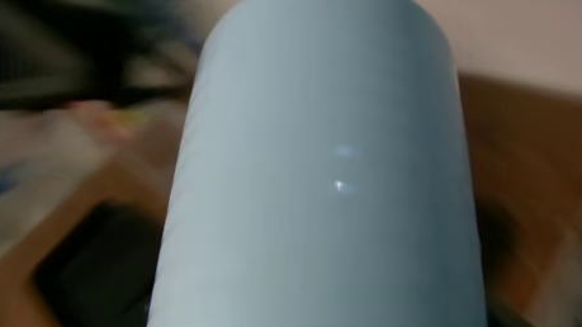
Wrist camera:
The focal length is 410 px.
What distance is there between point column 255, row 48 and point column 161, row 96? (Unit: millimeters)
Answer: roughly 213 mm
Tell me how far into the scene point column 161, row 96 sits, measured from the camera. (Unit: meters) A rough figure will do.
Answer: roughly 0.28 m
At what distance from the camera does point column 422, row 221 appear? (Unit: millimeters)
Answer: roughly 70 mm
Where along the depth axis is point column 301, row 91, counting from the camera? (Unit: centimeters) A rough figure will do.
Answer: roughly 8 cm
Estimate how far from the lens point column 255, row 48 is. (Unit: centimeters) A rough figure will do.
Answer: roughly 8 cm
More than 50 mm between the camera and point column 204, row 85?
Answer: yes
